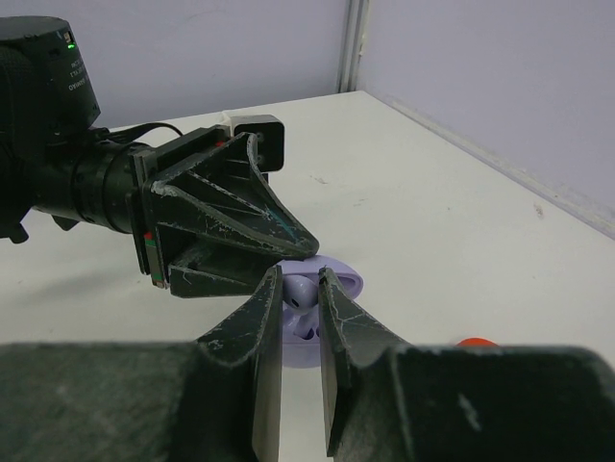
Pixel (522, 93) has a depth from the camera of 51.1cm.
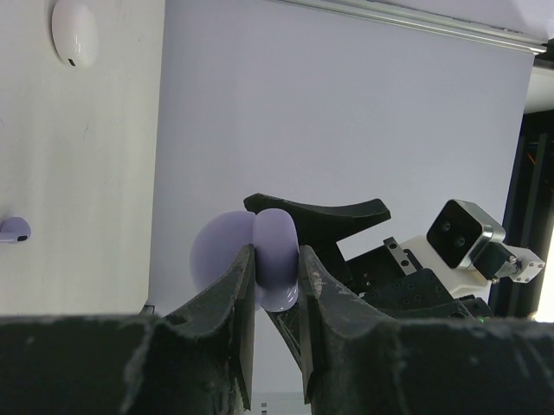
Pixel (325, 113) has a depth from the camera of 78.4cm.
